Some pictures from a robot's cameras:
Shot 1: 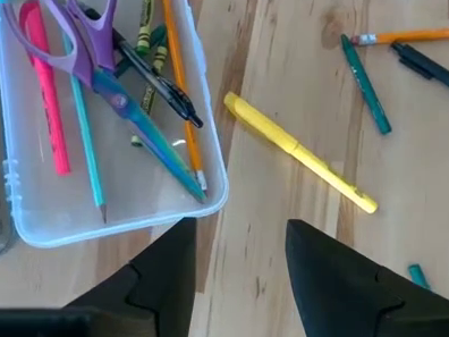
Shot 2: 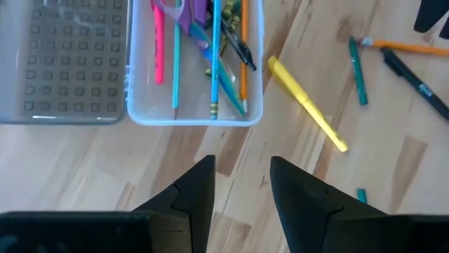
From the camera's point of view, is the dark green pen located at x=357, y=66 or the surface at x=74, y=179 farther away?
dark green pen located at x=357, y=66

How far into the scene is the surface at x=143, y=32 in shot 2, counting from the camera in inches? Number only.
10.0

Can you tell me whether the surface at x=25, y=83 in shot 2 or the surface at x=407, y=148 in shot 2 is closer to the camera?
surface at x=25, y=83 in shot 2

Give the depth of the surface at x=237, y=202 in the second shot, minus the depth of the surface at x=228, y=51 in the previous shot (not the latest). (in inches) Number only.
-1.7

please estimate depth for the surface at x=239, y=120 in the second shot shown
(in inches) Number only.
10.1

